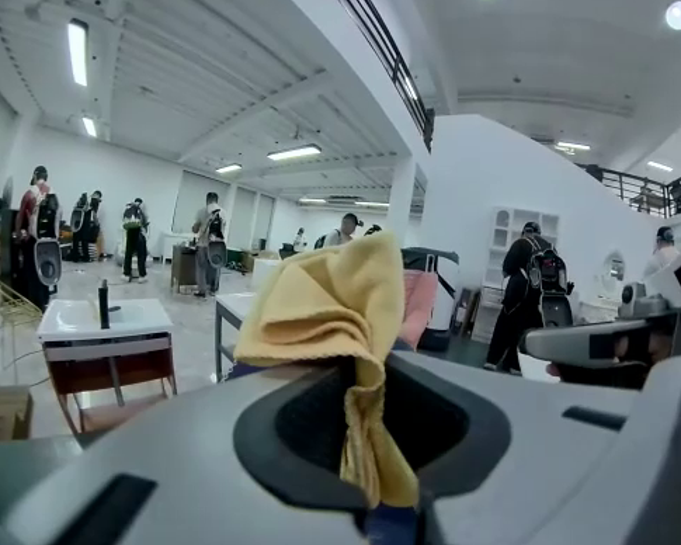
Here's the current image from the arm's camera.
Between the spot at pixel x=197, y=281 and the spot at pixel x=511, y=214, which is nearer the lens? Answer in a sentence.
I'd say the spot at pixel x=511, y=214.
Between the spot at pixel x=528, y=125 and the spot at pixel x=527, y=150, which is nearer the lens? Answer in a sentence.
I'd say the spot at pixel x=527, y=150.
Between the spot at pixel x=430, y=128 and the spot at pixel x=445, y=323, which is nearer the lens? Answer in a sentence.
I'd say the spot at pixel x=445, y=323.
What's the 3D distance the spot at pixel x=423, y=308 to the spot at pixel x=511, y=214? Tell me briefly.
approx 2.48 m
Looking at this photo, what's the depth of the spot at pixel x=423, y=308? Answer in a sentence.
The spot at pixel x=423, y=308 sits about 1.23 m away.
